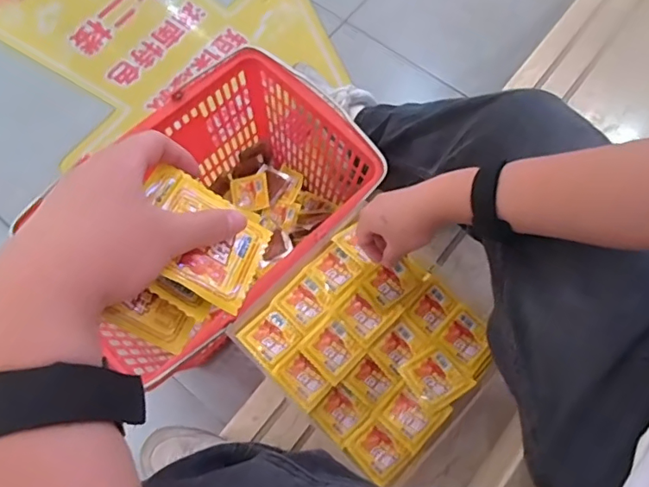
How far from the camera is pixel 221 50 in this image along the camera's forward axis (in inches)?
45.08

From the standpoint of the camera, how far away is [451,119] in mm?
670

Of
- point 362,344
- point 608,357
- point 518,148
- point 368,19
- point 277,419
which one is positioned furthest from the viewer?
point 368,19

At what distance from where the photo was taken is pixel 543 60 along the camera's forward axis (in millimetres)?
902

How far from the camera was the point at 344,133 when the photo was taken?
0.75 m

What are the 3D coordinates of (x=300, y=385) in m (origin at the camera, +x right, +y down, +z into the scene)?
(-0.029, 0.173, 0.618)

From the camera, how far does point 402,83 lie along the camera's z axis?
3.743ft

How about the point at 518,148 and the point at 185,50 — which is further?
the point at 185,50

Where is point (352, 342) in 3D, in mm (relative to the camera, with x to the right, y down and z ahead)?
(35, 125, 640)

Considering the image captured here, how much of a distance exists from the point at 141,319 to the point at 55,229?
3.28 inches

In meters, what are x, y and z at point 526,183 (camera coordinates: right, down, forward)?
(0.175, -0.052, 0.443)

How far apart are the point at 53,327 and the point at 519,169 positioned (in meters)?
0.39

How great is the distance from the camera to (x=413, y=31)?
111.2cm

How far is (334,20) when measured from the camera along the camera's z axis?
1.16 metres

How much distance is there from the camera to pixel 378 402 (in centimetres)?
62.6

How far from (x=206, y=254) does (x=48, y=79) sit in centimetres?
104.1

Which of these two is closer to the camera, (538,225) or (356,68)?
(538,225)

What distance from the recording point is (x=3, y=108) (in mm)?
1104

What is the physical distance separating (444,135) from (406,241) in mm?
215

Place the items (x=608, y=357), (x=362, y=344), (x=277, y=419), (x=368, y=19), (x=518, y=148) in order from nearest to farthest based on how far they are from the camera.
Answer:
(x=608, y=357), (x=518, y=148), (x=362, y=344), (x=277, y=419), (x=368, y=19)

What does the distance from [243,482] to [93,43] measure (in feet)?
3.82

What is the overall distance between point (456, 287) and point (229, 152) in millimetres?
474

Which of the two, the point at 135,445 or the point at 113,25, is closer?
the point at 135,445
